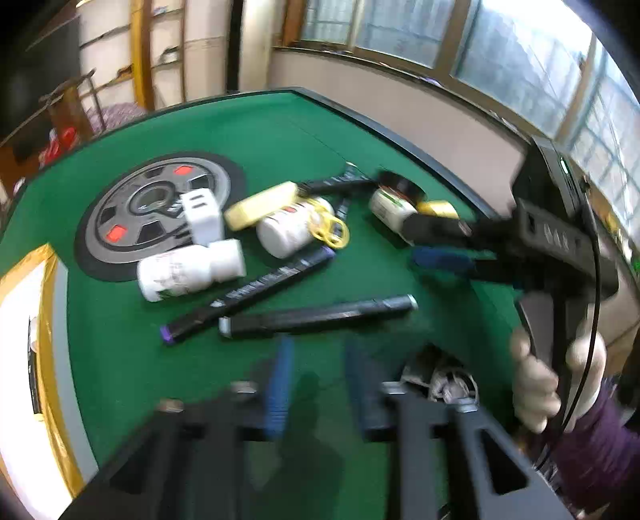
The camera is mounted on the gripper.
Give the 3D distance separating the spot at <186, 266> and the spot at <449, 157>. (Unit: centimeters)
Roughly 114.0 centimeters.
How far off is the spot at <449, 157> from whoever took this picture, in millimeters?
Roughly 896 millimeters.
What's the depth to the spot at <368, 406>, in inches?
Roughly 2.8 inches.
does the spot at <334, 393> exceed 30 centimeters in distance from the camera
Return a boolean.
False
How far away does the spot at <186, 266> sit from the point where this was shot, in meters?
Roughly 0.151 meters.
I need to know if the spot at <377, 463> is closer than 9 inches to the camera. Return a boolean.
True
